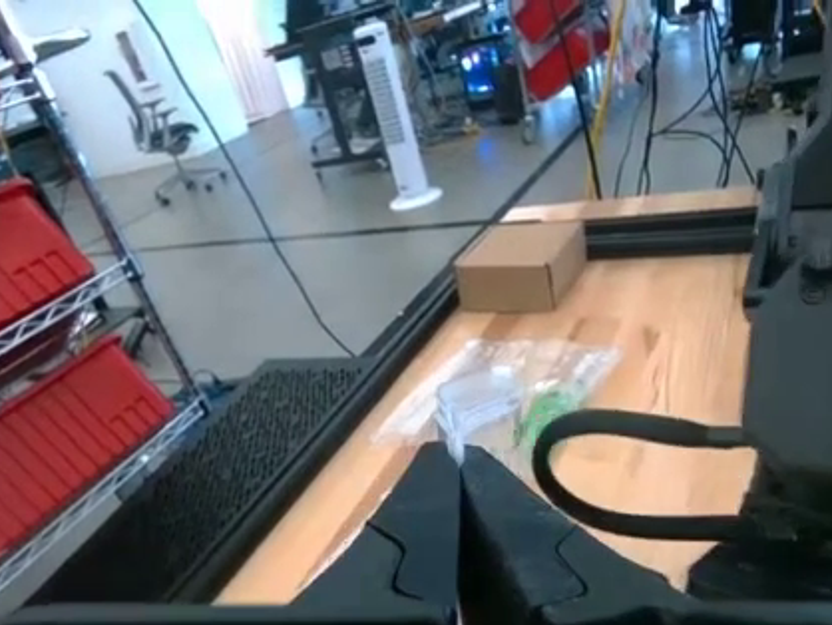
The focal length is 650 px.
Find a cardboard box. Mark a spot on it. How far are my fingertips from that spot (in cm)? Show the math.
Where the fingertips would meet: at (457, 477), depth: about 11.0 cm
Cardboard box: at (518, 269), depth: about 63.4 cm
Ahead = object depth - fingertip depth = 63.4 - 11.0 = 52.4 cm
Right of the fingertips: about 10.9 cm
Down from the fingertips: about -11.2 cm
Total distance = sqrt(ahead^2 + right^2 + down^2) = sqrt(52.4^2 + 10.9^2 + (-11.2)^2) = 54.7 cm
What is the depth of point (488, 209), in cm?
317.3
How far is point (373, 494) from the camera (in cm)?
47.9
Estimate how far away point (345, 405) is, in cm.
56.7
